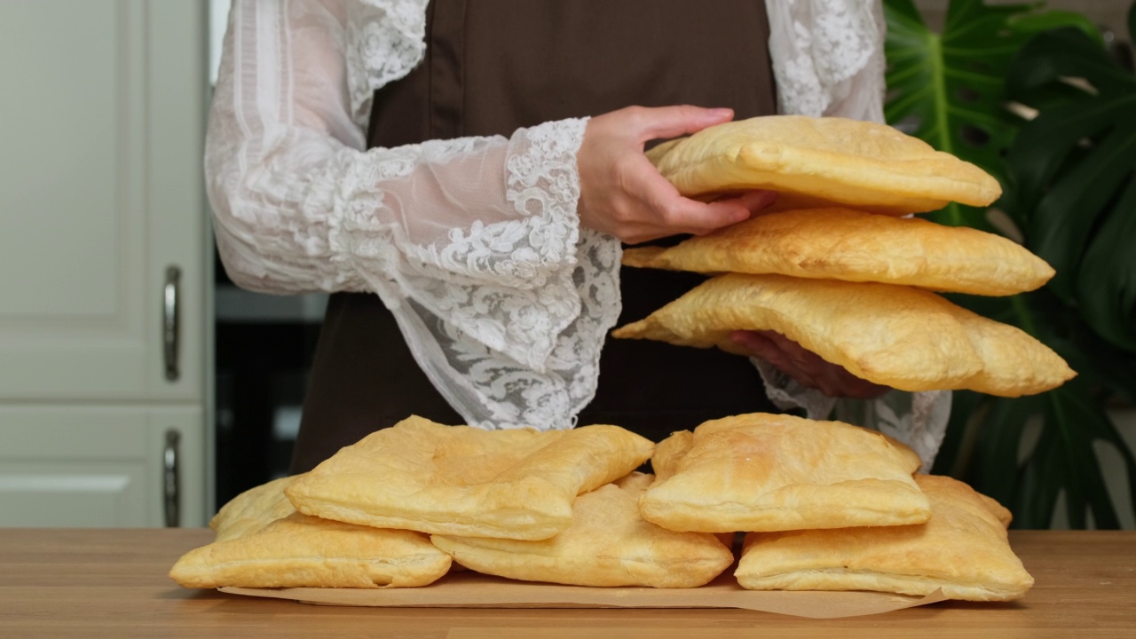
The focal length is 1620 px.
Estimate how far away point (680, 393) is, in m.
1.331
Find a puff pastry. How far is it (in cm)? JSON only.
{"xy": [861, 331], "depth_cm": 102.2}
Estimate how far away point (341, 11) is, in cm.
131.6
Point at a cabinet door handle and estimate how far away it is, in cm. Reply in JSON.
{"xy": [170, 320], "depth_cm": 228.1}
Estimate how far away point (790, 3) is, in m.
1.348
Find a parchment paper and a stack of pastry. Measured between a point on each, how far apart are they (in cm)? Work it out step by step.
Parchment paper: at (583, 595), depth ≈ 95.5 cm
Stack of pastry: at (613, 516), depth ≈ 99.1 cm
Offset across the image ≈ 4.6 cm
Depth offset = 99.1 - 95.5 = 3.6 cm
Straight-line distance = sqrt(offset across the image^2 + depth offset^2) = sqrt(4.6^2 + 3.6^2) = 5.8 cm
